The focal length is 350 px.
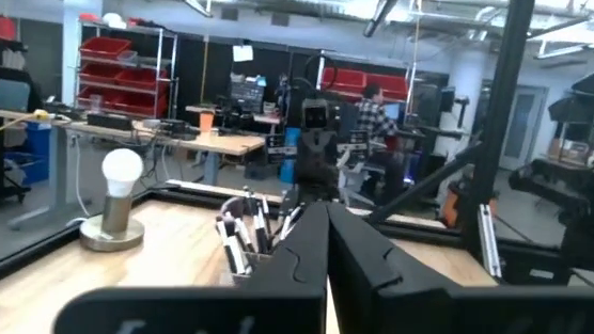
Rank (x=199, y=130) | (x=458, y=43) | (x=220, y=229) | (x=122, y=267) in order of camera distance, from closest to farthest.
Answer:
(x=220, y=229)
(x=122, y=267)
(x=199, y=130)
(x=458, y=43)

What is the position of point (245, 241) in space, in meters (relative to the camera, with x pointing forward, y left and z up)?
(0.472, 0.071, -0.101)

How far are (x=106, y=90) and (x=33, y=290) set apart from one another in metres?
4.85

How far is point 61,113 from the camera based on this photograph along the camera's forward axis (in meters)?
2.19

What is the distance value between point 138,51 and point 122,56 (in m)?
0.23

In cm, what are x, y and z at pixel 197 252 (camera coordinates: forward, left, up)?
(58.3, 16.8, -14.4)

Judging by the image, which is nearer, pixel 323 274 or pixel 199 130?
pixel 323 274

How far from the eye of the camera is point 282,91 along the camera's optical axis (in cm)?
440.0

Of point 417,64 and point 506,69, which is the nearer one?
point 506,69

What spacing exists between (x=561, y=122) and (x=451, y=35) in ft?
5.71

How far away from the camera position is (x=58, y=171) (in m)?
2.56

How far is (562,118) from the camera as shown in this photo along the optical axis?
13.999ft

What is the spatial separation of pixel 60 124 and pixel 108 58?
9.511ft

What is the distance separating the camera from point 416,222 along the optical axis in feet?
2.78

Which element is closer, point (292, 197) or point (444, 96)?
point (292, 197)

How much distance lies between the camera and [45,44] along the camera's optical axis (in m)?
4.43

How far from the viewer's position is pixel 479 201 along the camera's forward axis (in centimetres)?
73.0

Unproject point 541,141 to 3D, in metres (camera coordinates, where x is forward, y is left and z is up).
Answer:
(4.435, -3.155, 0.332)

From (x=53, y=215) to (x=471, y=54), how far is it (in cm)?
479.8

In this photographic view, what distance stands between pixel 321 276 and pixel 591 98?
5.35 metres

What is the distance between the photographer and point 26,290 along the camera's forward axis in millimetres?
423

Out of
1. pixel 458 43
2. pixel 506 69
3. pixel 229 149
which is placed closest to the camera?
pixel 506 69

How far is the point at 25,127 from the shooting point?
8.937ft
